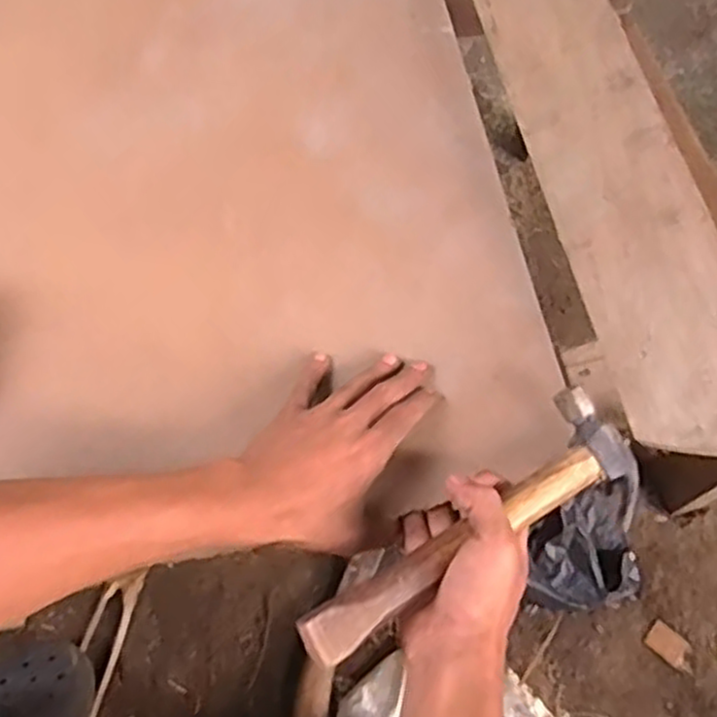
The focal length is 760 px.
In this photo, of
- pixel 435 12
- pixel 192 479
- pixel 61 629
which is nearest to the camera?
pixel 192 479

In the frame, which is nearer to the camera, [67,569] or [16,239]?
[67,569]

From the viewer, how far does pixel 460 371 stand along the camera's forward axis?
0.569 meters

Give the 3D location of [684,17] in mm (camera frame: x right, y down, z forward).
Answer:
(532, -557, 1236)

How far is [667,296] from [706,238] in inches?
1.96

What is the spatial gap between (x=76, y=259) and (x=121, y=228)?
45 millimetres

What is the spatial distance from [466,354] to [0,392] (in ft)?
1.152

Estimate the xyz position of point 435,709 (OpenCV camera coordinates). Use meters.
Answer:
(0.039, 0.179, 0.387)

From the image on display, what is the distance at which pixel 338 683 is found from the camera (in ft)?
2.552

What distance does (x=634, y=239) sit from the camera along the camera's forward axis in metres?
0.548

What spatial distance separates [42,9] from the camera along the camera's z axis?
0.728 metres

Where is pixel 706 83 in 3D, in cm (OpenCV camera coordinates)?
(53.4, -42.3, 116.3)

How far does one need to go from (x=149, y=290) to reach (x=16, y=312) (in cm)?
10.6

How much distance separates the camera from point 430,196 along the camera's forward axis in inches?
24.89

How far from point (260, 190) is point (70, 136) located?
18.9 centimetres

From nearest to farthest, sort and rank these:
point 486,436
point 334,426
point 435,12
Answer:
1. point 334,426
2. point 486,436
3. point 435,12

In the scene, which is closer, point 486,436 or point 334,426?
point 334,426

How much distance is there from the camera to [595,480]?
0.493 meters

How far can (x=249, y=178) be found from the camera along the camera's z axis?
64.4cm

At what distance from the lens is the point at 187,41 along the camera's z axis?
0.714 m

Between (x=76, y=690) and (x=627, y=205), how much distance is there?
2.170ft

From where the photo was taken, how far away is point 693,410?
1.636ft

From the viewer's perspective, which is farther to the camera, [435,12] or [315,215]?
[435,12]
